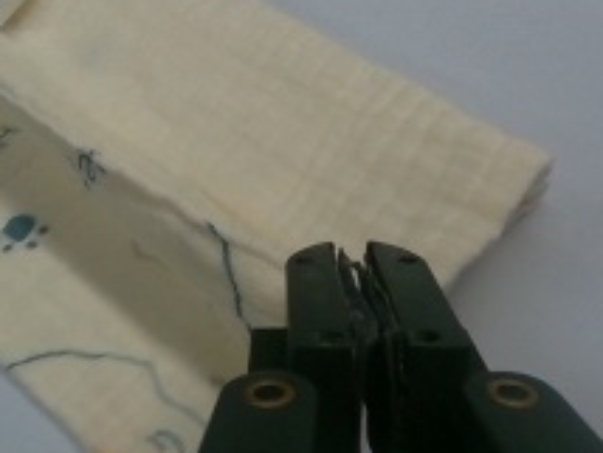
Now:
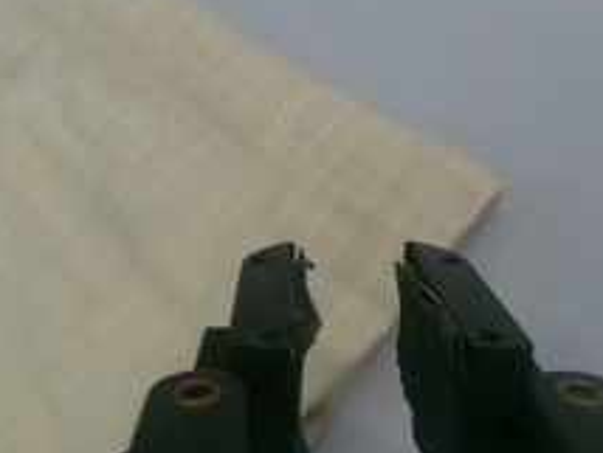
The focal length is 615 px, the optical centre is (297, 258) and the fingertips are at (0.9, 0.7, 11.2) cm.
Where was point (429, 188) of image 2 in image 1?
[479, 166]
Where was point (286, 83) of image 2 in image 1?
[350, 54]
